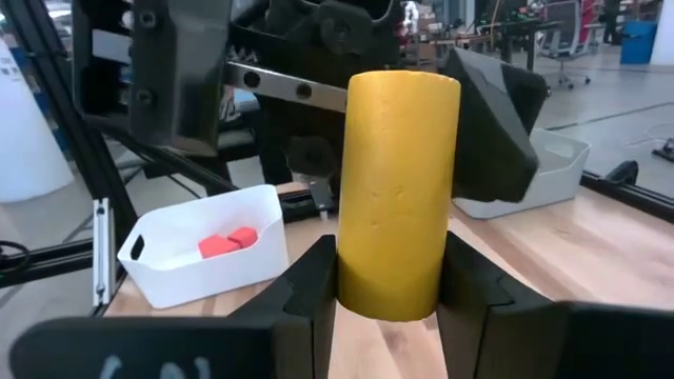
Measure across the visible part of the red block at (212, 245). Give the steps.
Physical size ≈ 4.5 cm
Edge pixels: (200, 249), (232, 240)
Size in the image = sqrt((232 - 200)^2 + (249 - 240)^2) = 33 px
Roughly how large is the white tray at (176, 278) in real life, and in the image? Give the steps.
Physical size ≈ 18.8 cm
Edge pixels: (125, 268), (282, 224)
Size in the image = sqrt((282 - 125)^2 + (268 - 224)^2) = 163 px
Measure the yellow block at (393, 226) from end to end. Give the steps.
Physical size ≈ 6.0 cm
Edge pixels: (386, 319), (405, 72)
Size in the image = sqrt((405 - 386)^2 + (319 - 72)^2) = 248 px
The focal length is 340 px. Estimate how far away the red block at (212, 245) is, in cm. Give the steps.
Distance = focal length * physical size / size in the image = 340 * 4.5 / 33 = 46.4 cm
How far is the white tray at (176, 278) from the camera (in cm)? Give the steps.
Distance = focal length * physical size / size in the image = 340 * 18.8 / 163 = 39.2 cm
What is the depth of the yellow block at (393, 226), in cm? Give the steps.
Distance = focal length * physical size / size in the image = 340 * 6.0 / 248 = 8.2 cm
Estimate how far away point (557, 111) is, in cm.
368.7
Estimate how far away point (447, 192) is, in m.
0.086
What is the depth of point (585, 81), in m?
4.704
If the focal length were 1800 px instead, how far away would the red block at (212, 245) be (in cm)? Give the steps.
Distance = focal length * physical size / size in the image = 1800 * 4.5 / 33 = 245.5 cm
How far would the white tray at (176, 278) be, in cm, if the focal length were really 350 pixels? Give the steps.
Distance = focal length * physical size / size in the image = 350 * 18.8 / 163 = 40.4 cm
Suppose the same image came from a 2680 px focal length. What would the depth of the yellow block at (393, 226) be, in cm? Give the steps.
Distance = focal length * physical size / size in the image = 2680 * 6.0 / 248 = 64.8 cm
